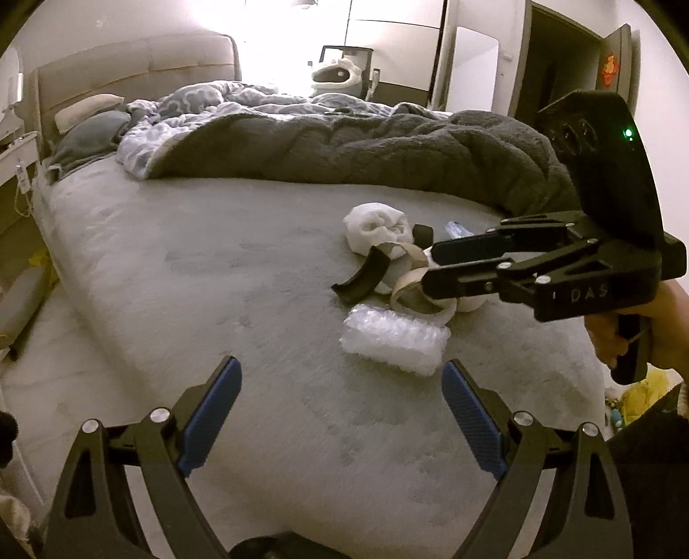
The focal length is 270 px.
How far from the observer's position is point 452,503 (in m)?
0.11

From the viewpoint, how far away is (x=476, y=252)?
0.18 meters

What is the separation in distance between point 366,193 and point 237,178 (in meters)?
0.21

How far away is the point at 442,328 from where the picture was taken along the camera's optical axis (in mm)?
165

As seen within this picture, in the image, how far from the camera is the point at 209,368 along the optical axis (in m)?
0.17

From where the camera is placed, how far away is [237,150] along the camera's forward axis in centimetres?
38.0

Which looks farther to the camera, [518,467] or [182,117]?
[182,117]

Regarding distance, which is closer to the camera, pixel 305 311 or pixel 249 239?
pixel 305 311

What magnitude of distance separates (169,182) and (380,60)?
208.7 cm

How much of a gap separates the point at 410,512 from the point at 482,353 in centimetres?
13.0

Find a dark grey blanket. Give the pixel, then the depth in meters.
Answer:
(364,151), 0.384 meters

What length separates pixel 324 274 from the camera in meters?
0.24

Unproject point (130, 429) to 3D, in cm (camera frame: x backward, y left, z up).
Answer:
(-5.8, 6.9, -4.8)

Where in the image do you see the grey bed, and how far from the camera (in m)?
(217, 267), 0.238 m

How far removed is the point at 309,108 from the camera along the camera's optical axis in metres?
1.03

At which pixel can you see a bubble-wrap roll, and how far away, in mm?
(393, 338), 162 mm

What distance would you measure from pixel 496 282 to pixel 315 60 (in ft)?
7.93

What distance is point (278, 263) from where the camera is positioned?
248 millimetres

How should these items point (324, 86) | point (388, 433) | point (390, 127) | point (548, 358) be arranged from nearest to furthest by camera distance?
point (388, 433) → point (548, 358) → point (390, 127) → point (324, 86)

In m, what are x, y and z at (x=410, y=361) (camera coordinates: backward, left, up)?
(-0.158, -0.040, -0.050)
